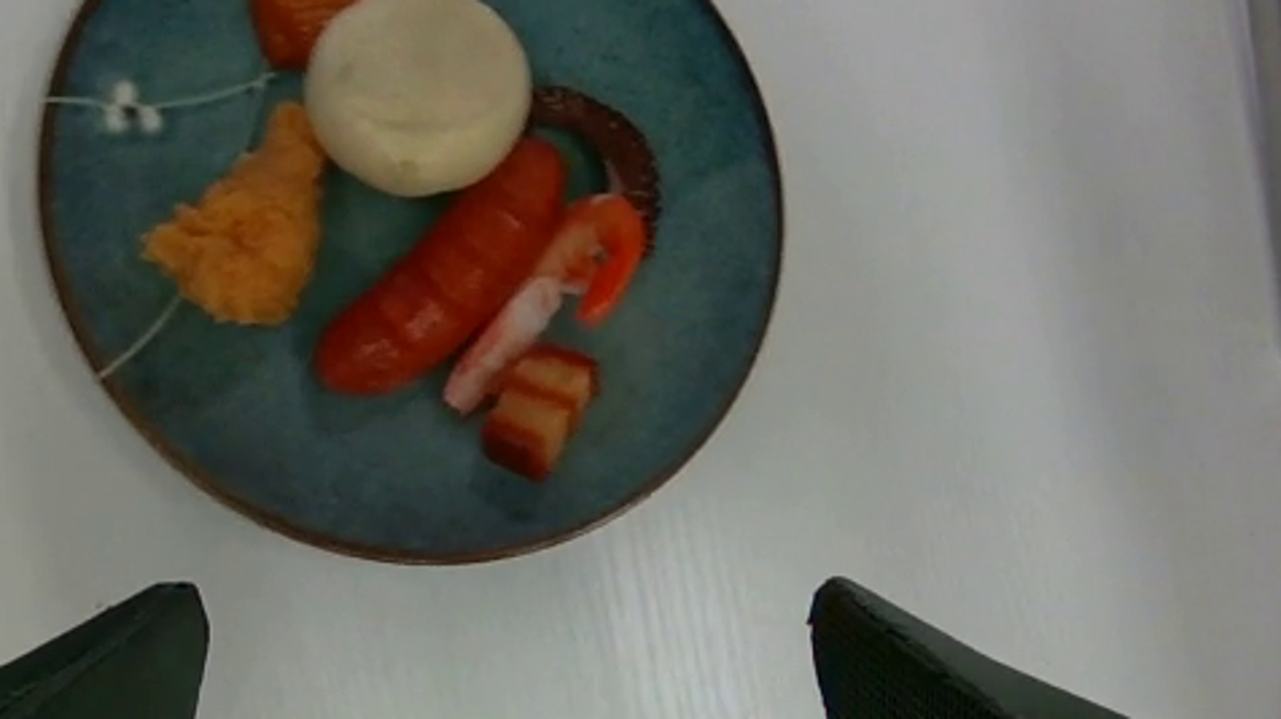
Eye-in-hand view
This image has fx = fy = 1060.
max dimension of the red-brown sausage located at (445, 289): 9 centimetres
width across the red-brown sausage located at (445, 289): 3 centimetres
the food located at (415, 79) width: 6 centimetres
